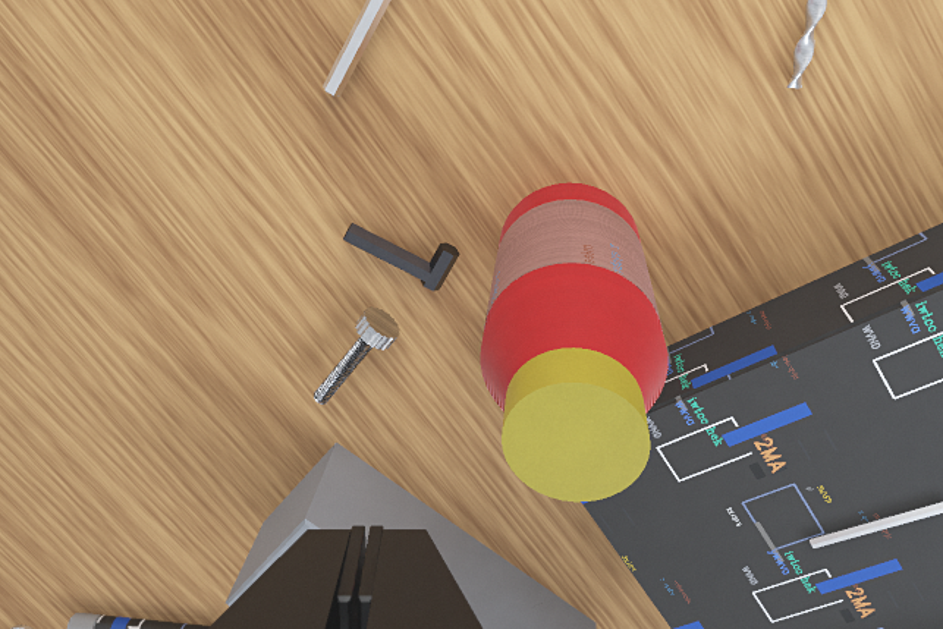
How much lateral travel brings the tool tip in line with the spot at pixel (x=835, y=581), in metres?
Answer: right: 0.138 m
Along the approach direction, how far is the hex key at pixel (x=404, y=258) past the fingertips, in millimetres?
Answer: around 144 mm
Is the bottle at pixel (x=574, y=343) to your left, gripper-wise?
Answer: no
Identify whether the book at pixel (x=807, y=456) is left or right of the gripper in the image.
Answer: right
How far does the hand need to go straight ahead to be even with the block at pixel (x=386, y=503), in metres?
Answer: around 0.166 m
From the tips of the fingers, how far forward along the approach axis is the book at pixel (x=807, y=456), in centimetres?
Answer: around 11.8 cm
